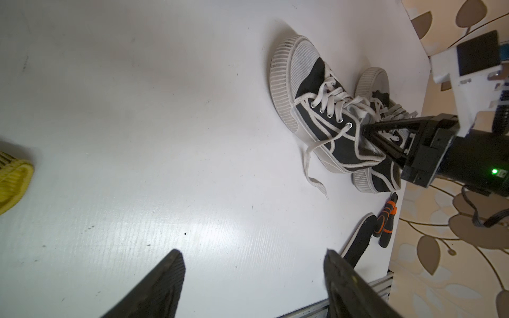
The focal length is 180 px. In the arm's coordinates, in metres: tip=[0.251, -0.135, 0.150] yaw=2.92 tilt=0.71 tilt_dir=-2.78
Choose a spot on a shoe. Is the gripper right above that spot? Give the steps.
Shoe: at (305, 83)
Where the gripper would land: (185, 195)
Error right in the picture ≈ 0.146 m
Error up in the picture ≈ 0.130 m
Picture right, in the arm's axes = (cos(yaw), sin(yaw)) = (cos(2.92), sin(2.92)) = (-0.976, 0.220)
Picture up, in the arm's axes = (-sin(yaw), cos(yaw)) = (-0.220, -0.976)
Move = error right × picture right + error up × picture up = 0.146 × (-0.976, 0.220) + 0.130 × (-0.220, -0.976) = (-0.171, -0.095) m
Goal = tip + move = (0.251, -0.135) + (-0.171, -0.095) = (0.080, -0.230) m
Length of the move = √((-0.171)² + (-0.095)²) = 0.196 m
Lined up (within 0.02 m)? 0.196 ≥ 0.02, so no
